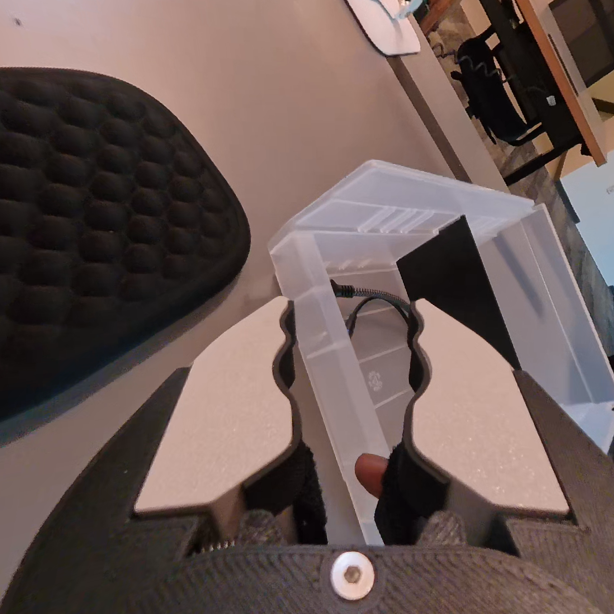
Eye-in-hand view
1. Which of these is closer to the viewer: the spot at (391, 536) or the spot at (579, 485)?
The spot at (579, 485)
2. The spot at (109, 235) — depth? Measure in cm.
17.6 centimeters
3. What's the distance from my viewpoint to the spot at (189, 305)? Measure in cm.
19.5 centimeters
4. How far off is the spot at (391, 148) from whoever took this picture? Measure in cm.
40.1 centimeters
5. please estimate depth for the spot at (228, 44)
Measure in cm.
29.6 centimeters
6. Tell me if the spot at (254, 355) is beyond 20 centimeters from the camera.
No
